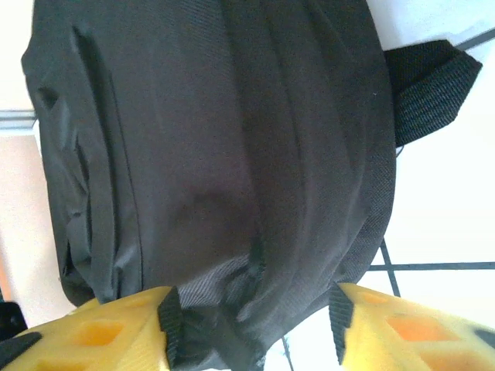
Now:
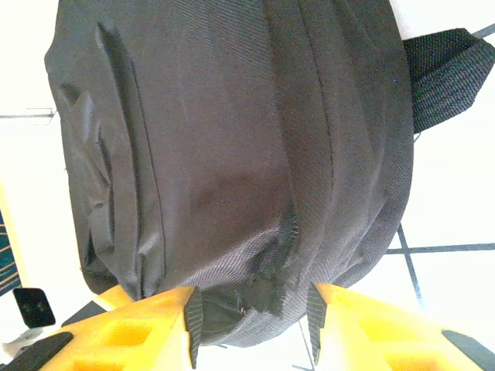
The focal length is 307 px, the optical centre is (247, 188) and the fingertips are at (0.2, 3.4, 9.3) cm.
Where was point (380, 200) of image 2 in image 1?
[361, 217]
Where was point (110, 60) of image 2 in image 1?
[85, 66]
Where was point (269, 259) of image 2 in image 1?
[240, 288]
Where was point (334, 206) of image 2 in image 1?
[308, 234]
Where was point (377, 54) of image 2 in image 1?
[355, 65]
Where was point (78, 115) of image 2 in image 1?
[55, 121]
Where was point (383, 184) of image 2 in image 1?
[364, 201]
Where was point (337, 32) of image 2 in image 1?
[313, 42]
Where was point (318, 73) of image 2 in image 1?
[287, 87]
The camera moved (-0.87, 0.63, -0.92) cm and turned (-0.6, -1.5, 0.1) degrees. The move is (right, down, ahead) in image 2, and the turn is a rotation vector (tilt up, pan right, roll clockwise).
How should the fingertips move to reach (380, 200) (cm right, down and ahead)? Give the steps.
In image 1: (361, 217)
Lens distortion: small
Without the rotation = (361, 217) rotated by (0.6, 1.5, -0.1) degrees = (370, 214)
Parallax in y = 214 - 200 = 14 px
Pixels from centre = 214 - 188 = 26 px
Depth = (focal length × move down - pixels from centre × move ahead) / parallax = (307 × 0.63 - 26 × (-0.92)) / 14 = (193.41 - (-23.92)) / 14 = 217.33 / 14 = 15.5 cm
Right of the camera = (x - centre x) × depth / focal length = (380 - 247) × 15.5 / 307 = 6.7 cm
Down from the camera = (y - centre y) × depth / focal length = (200 - 188) × 15.5 / 307 = 0.6 cm
Offset = (right, down, depth) - fingertips = (6.7, 0.6, 15.5) - (0.2, 3.4, 9.3) = (6.5, -2.8, 6.2) cm
Would the fingertips close on that exact spot? no
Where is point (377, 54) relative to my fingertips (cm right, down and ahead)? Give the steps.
In image 1: (355, 65)
Lens distortion: too large to triangulate
Estimated depth ≈ 14.4 cm
Right of the camera ≈ 6.2 cm
Down from the camera ≈ -6.4 cm
Offset = (right, down, depth) - fingertips = (6.2, -6.4, 14.4) - (0.2, 3.4, 9.3) = (6.0, -9.8, 5.1) cm
Would the fingertips close on that exact spot? no
